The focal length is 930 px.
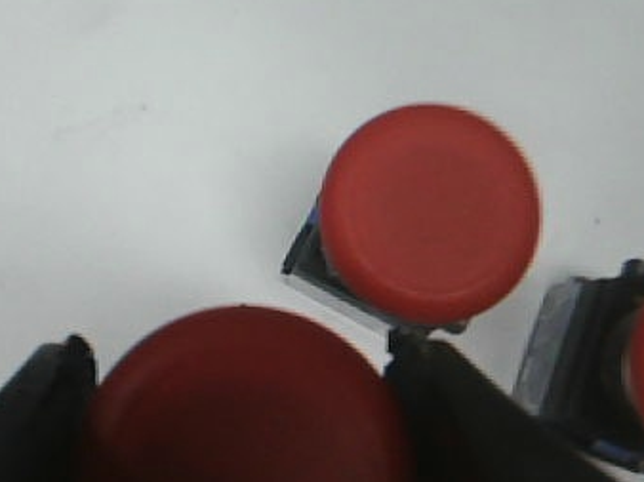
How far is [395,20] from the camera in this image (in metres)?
0.25

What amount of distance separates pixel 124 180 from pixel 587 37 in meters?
0.13

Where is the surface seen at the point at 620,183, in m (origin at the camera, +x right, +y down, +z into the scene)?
(0.075, -0.015, 0.246)

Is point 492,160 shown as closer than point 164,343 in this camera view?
No

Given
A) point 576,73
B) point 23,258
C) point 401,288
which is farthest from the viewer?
point 576,73

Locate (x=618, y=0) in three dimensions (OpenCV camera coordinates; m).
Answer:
(0.078, -0.063, 0.253)

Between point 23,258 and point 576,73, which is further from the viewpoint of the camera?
point 576,73

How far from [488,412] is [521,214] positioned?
6.8 centimetres

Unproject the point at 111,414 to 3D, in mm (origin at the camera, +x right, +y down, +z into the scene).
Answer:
(-23, 19, 104)

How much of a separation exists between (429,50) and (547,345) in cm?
8.0

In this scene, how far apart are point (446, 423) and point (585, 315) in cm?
11.3

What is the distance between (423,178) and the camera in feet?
0.54

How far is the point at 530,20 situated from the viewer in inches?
9.83

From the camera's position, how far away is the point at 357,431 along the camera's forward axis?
0.340 feet

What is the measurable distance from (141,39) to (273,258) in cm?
6.7

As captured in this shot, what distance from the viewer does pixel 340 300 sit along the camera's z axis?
0.21 meters

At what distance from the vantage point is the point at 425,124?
165 mm

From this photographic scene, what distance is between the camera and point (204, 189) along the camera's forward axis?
0.771 ft

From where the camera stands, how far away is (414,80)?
0.802ft

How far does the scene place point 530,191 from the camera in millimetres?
167

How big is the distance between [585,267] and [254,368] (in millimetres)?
157

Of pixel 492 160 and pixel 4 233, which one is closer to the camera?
pixel 492 160

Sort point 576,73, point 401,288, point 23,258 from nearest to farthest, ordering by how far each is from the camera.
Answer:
point 401,288 → point 23,258 → point 576,73
